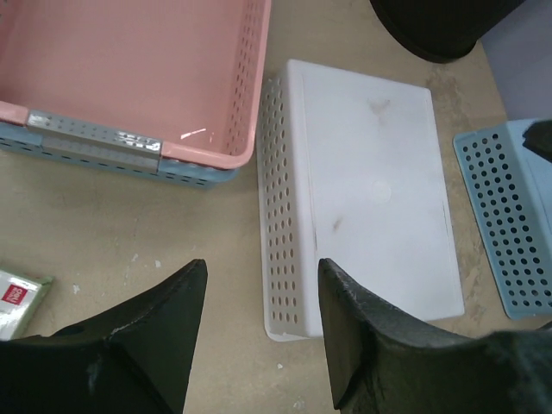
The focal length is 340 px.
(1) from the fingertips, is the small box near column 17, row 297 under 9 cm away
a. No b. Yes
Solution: a. No
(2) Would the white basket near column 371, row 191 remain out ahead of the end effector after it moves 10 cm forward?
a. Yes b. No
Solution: a. Yes
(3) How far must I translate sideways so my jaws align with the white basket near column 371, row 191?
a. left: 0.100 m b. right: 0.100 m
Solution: b. right: 0.100 m
